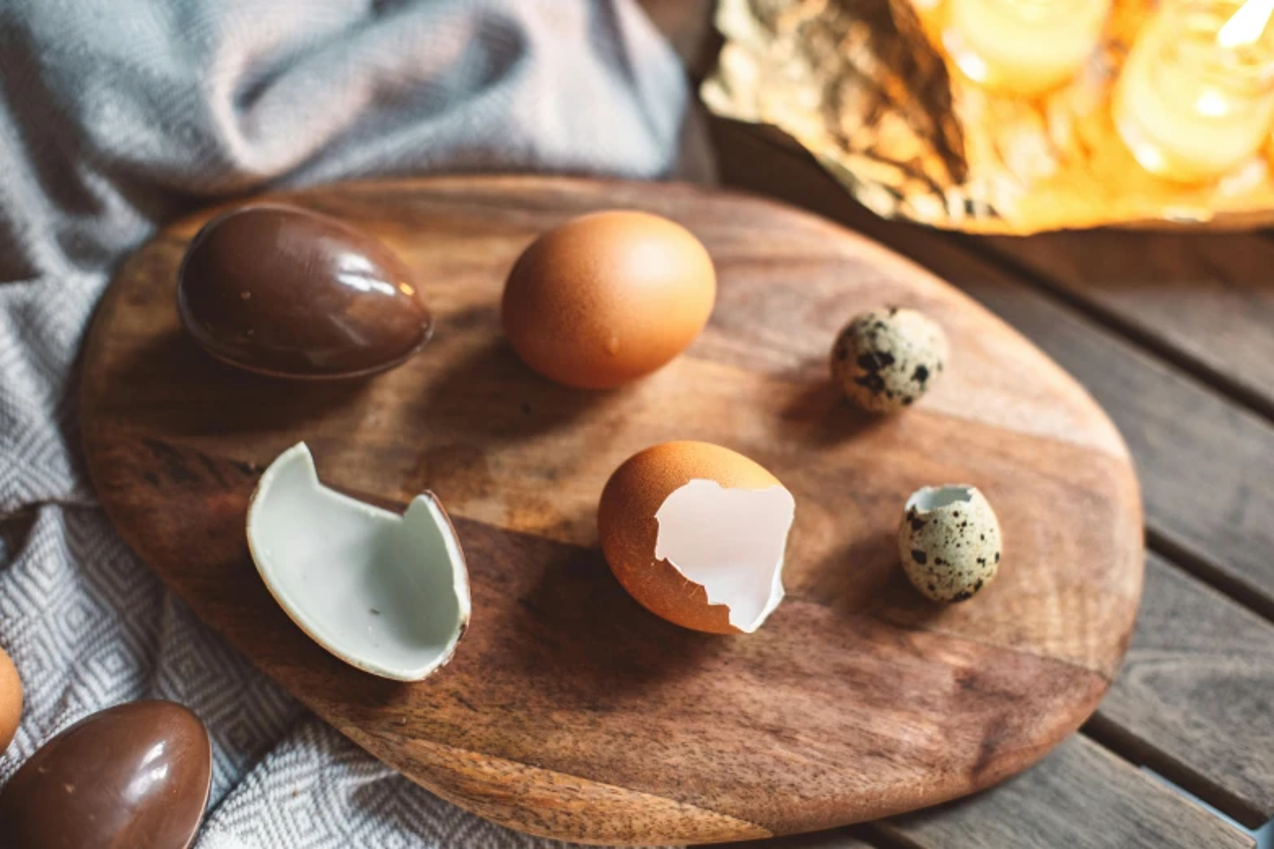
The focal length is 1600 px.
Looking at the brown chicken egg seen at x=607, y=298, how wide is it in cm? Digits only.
4
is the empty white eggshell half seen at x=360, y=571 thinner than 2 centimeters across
no
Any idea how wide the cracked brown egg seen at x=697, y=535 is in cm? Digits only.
4
